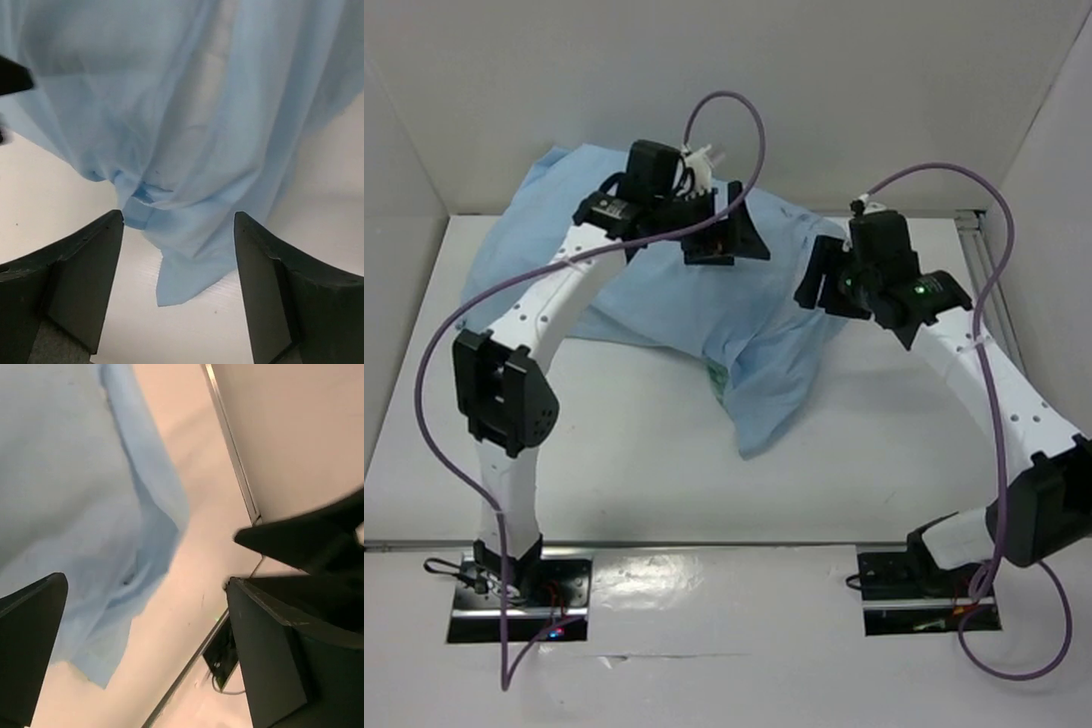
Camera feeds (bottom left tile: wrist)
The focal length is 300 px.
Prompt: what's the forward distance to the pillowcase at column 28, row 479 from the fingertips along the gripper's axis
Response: ~7.2 inches

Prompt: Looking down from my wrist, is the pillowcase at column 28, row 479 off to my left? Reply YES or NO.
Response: YES

